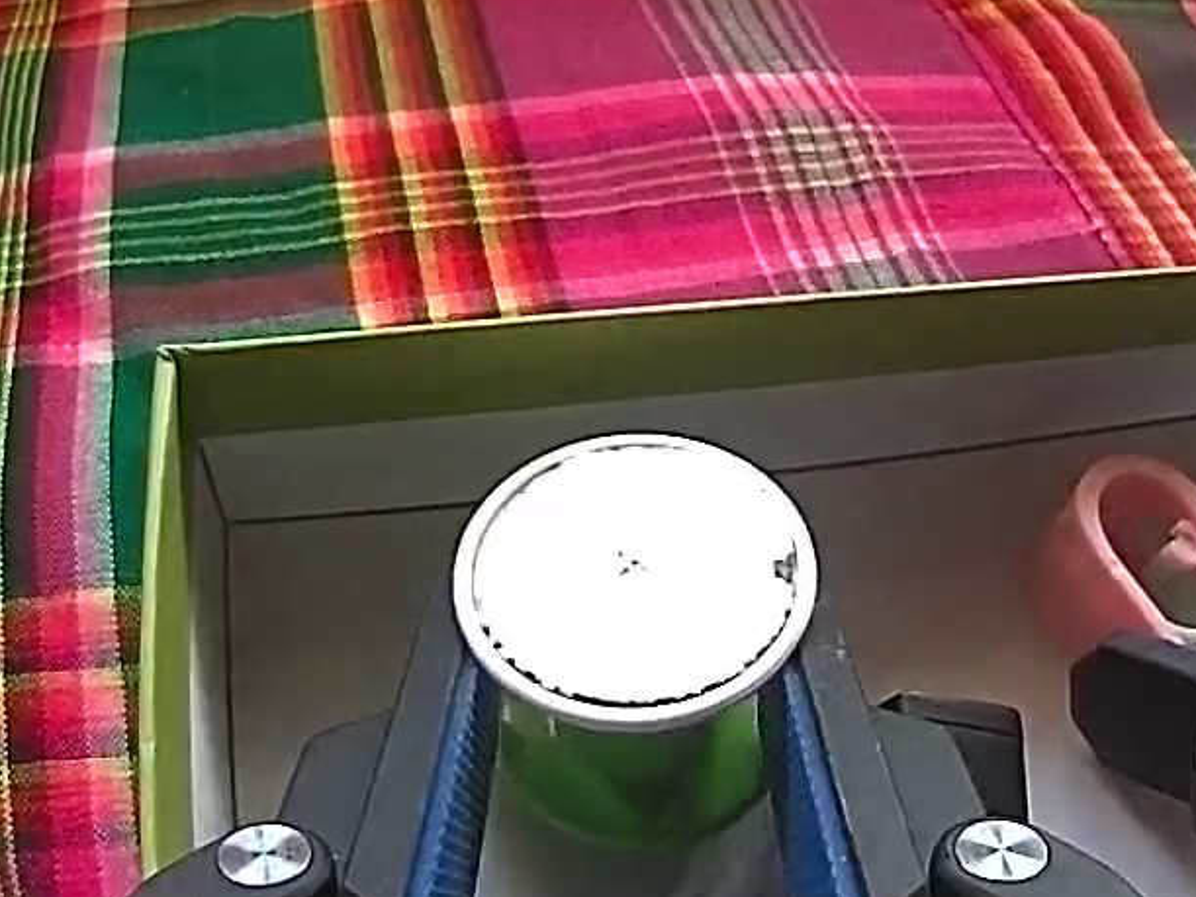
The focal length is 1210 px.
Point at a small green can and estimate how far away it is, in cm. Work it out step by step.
Position in the image: (643, 576)
Edge pixels: (455, 585), (771, 676)
Size in the image = √((771 - 455)² + (676 - 585)²) = 329 px
Real size ≈ 3.0 cm
Distance from the camera = focal length · real size / size in the image = 1210 · 3.0 / 329 = 11.0 cm
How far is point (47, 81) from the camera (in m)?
0.20
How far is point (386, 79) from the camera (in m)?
0.20
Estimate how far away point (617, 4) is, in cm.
22.5
